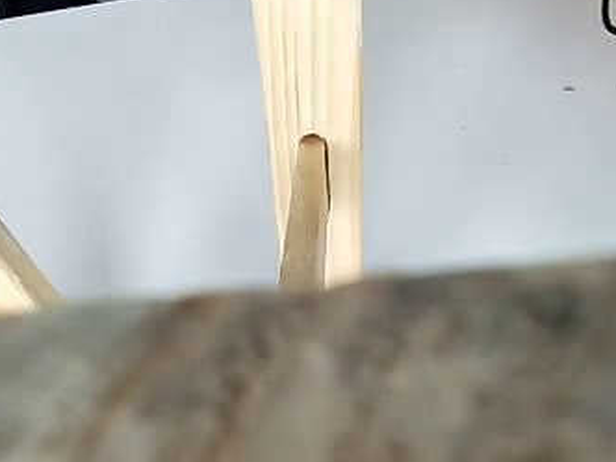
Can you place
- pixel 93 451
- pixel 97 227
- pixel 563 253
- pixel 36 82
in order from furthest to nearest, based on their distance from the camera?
pixel 36 82 > pixel 97 227 > pixel 563 253 > pixel 93 451

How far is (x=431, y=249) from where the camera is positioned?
0.339 metres

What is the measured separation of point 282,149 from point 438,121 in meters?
0.312

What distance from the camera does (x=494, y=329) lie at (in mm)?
47

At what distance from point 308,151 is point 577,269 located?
0.080m

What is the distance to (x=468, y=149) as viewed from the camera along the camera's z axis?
40.5 cm

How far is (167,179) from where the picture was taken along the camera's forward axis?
1.450 feet

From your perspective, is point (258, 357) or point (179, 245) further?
point (179, 245)

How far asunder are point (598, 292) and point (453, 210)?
31.2 cm

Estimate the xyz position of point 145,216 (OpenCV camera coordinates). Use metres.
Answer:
(-0.118, -0.010, 0.414)

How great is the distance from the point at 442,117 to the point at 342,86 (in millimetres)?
323

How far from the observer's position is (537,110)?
42.1 centimetres

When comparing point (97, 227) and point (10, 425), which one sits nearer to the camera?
point (10, 425)

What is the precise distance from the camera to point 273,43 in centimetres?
12.9

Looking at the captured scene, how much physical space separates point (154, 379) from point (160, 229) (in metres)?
0.370

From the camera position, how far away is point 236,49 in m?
0.575

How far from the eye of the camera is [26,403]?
0.042 meters

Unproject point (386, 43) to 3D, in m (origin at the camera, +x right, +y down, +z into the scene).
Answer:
(0.070, -0.164, 0.527)

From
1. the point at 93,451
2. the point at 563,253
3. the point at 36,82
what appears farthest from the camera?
the point at 36,82

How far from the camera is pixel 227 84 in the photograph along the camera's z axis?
530 mm

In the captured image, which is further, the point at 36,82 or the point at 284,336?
the point at 36,82

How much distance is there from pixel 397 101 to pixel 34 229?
0.296 metres

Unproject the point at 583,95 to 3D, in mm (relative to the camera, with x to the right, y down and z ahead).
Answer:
(199, -96, 424)
